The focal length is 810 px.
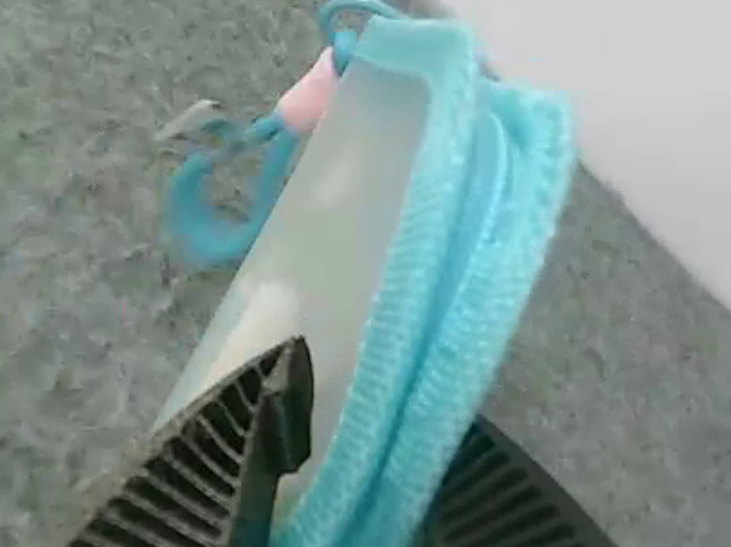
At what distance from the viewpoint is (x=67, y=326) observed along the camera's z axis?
27.3cm

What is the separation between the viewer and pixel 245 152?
0.33m

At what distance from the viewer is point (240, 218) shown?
31.4 centimetres

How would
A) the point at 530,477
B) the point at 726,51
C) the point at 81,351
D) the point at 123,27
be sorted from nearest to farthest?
the point at 530,477, the point at 81,351, the point at 123,27, the point at 726,51

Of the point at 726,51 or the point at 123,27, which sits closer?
the point at 123,27

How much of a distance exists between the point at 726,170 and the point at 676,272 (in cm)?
6.0

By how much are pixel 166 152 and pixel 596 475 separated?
0.730 feet

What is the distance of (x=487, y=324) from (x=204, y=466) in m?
0.04

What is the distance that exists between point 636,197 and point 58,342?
0.31 m

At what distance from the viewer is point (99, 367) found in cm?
27.1

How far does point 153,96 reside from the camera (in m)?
0.32

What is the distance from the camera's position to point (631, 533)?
0.35 metres

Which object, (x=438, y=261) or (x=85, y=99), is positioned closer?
(x=438, y=261)

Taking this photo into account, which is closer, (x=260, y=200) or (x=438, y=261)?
(x=438, y=261)

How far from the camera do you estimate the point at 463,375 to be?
103 millimetres

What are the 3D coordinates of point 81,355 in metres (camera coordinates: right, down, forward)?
(-0.092, 0.026, 0.271)

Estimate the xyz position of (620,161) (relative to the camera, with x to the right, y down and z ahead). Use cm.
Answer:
(13.9, -6.1, 43.4)

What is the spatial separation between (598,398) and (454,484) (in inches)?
10.86

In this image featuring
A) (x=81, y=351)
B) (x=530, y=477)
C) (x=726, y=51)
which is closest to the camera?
(x=530, y=477)

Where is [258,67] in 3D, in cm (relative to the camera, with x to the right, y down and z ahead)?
(-4.5, -8.7, 34.2)

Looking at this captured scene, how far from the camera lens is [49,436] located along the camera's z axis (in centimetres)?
25.8

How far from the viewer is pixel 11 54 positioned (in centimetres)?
29.4

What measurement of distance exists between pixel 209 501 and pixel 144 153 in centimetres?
23.0
